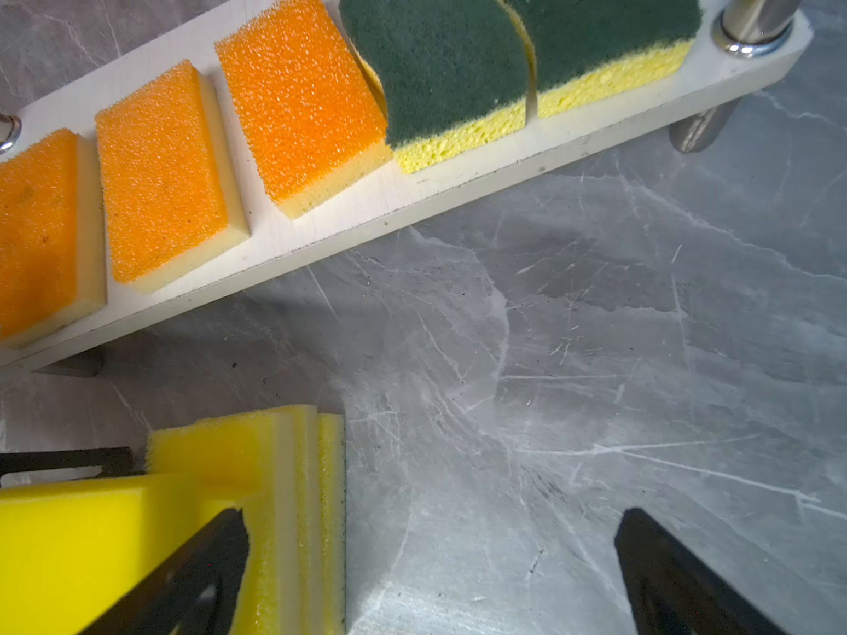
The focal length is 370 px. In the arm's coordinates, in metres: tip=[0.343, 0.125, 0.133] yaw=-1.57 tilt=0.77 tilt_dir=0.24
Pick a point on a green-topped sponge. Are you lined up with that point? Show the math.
Green-topped sponge: at (439, 51)
Where the gripper would land, going straight down: (489, 479)
Offset right in the picture ≈ -0.007 m
Offset up in the picture ≈ 0.184 m
Picture right, in the arm's axes = (cos(yaw), sin(yaw)) = (cos(-1.57), sin(-1.57)) = (0.001, -1.000)
Picture up, in the arm's axes = (-sin(yaw), cos(yaw)) = (1.000, 0.001)
Move = offset right · picture right + offset up · picture up = -0.007 · (0.001, -1.000) + 0.184 · (1.000, 0.001) = (0.184, 0.007) m
Goal = tip + move = (0.343, 0.125) + (0.184, 0.007) = (0.527, 0.132) m
Length of the move = √(0.184² + 0.007²) = 0.184 m
Lined up (within 0.02 m)? 0.184 ≥ 0.02, so no
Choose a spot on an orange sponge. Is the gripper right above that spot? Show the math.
Orange sponge: at (169, 185)
Where the gripper would land, going straight down: (489, 479)
Offset right in the picture ≈ -0.158 m
Offset up in the picture ≈ 0.143 m
Picture right, in the arm's axes = (cos(yaw), sin(yaw)) = (cos(-1.57), sin(-1.57)) = (0.001, -1.000)
Picture up, in the arm's axes = (-sin(yaw), cos(yaw)) = (1.000, 0.001)
Move = offset right · picture right + offset up · picture up = -0.158 · (0.001, -1.000) + 0.143 · (1.000, 0.001) = (0.143, 0.158) m
Goal = tip + move = (0.343, 0.125) + (0.143, 0.158) = (0.486, 0.283) m
Length of the move = √(0.143² + 0.158²) = 0.213 m
Lined up (within 0.02 m)? 0.213 ≥ 0.02, so no
